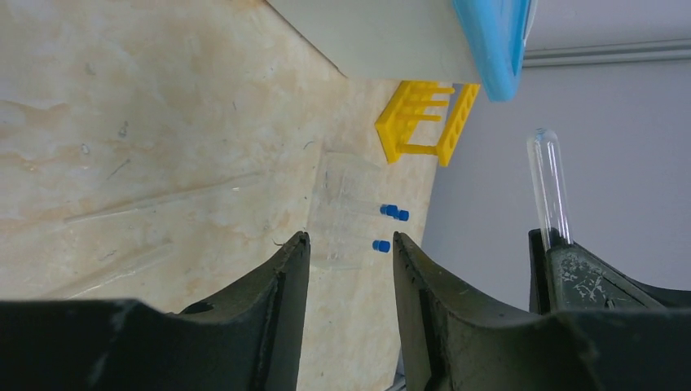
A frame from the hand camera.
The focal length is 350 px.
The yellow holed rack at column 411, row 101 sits 43 centimeters from the gripper's fingertips.
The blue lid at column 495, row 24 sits 20 centimeters from the gripper's fingertips.
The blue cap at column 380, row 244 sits 24 centimeters from the gripper's fingertips.
